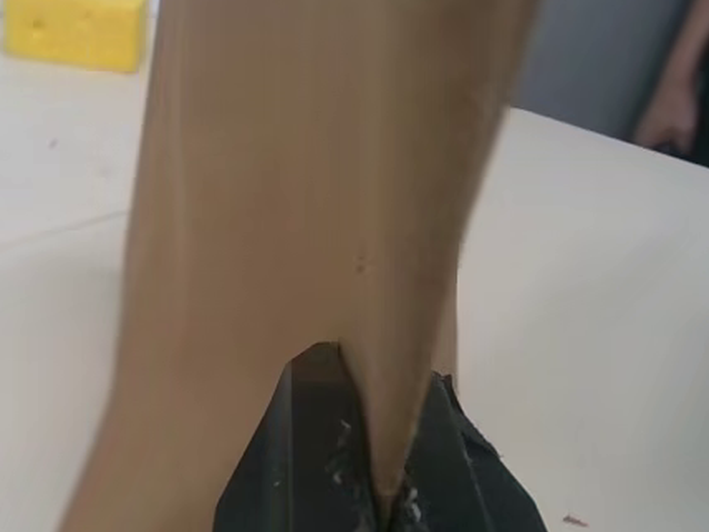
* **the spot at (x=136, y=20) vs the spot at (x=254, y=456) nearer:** the spot at (x=254, y=456)
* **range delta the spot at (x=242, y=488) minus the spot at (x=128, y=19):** -0.42 m
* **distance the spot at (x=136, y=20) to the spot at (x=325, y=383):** 0.49 m
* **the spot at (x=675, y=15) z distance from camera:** 0.98 m
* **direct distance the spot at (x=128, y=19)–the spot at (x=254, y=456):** 0.49 m
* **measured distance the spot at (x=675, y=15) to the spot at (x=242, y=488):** 1.09 m
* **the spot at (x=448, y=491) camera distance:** 0.06 m
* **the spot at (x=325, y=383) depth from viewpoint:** 0.07 m
